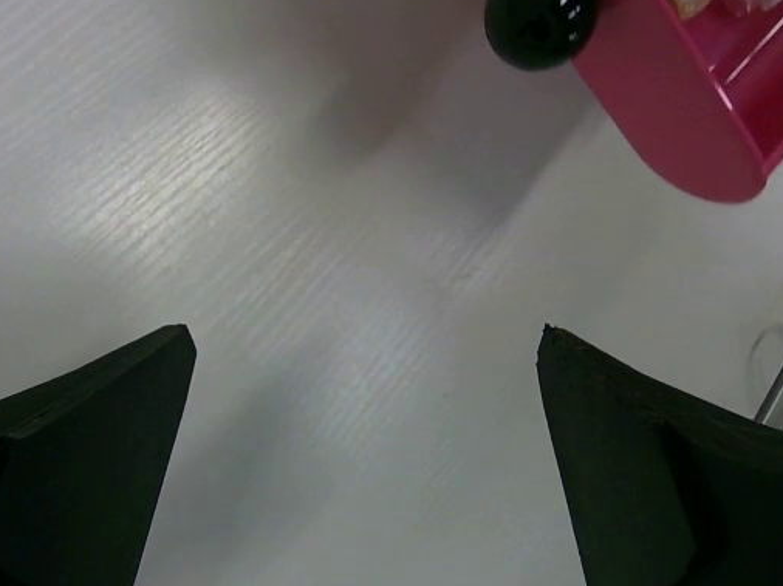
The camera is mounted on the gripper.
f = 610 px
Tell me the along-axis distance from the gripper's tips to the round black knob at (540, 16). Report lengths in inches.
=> Still 2.7 inches.
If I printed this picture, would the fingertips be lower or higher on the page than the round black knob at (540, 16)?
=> In the picture, the fingertips appear lower than the round black knob at (540, 16).
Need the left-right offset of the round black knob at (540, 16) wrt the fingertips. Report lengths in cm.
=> That's 4.8 centimeters to the right.
